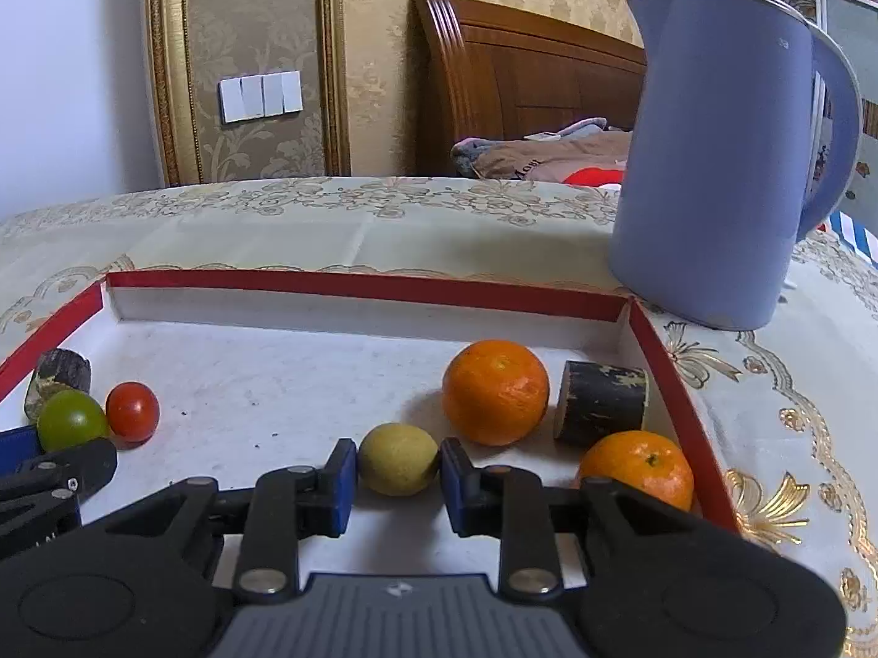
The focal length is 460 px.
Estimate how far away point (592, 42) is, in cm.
126.0
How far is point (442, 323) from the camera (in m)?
0.234
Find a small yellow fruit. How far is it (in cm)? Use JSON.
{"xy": [398, 457], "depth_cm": 13.4}
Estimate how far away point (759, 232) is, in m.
0.220
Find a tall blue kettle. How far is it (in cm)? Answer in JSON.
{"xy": [714, 212], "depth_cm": 23.0}
